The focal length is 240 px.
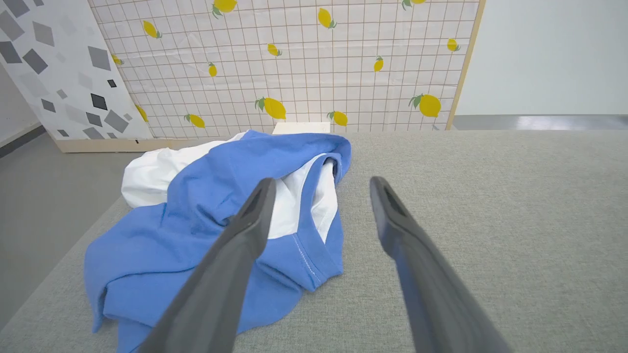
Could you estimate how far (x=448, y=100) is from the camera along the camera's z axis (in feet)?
2.754

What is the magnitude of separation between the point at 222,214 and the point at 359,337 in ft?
0.528

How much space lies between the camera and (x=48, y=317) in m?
0.201

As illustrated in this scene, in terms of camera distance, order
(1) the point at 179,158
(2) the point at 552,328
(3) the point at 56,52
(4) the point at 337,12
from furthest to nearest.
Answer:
1. (3) the point at 56,52
2. (4) the point at 337,12
3. (1) the point at 179,158
4. (2) the point at 552,328

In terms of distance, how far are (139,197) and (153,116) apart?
2.749 feet

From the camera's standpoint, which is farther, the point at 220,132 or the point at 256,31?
the point at 220,132

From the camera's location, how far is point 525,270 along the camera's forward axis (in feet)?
0.703

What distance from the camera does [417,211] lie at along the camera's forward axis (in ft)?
0.906

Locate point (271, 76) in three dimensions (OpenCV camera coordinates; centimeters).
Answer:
(-14.1, -31.5, 83.4)

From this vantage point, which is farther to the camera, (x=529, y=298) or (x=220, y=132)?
(x=220, y=132)

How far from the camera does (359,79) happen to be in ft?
2.693

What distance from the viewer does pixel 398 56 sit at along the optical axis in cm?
76.6

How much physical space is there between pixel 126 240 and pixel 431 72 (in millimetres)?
886

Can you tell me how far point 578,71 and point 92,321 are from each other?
152.0cm

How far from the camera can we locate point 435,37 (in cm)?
72.7

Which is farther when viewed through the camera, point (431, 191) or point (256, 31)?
point (256, 31)

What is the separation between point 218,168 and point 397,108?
2.512ft

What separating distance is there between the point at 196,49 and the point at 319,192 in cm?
78.6

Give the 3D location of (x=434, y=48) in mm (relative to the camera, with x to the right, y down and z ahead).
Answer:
(382, -373, 745)

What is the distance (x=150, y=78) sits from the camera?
86.1cm

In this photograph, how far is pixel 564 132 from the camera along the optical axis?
41.4 cm

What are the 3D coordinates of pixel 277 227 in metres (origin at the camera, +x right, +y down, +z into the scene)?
(-0.033, 0.057, 0.234)

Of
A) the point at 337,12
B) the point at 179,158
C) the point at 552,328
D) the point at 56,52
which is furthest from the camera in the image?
the point at 56,52
